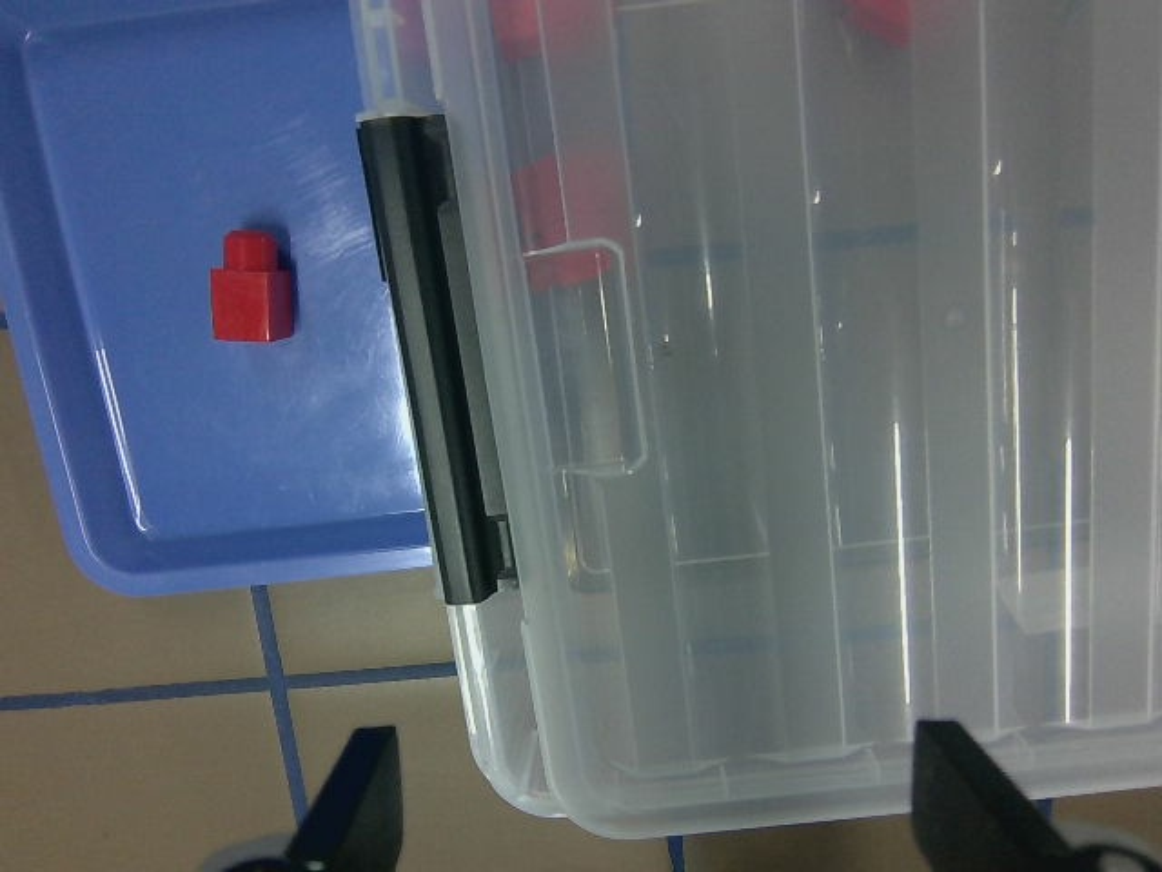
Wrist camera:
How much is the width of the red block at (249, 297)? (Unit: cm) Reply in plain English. The real-world width of the red block at (249, 297) is close to 4.1 centimeters.
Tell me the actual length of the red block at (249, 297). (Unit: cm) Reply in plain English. The longest visible dimension of the red block at (249, 297) is 6.0 centimeters.
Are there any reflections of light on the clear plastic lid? Yes, several bright streaks of glare
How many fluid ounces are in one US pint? 16 fluid ounces
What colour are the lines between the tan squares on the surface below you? Dark blue
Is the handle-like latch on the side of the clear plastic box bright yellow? No, the latch on the clear plastic box is black.
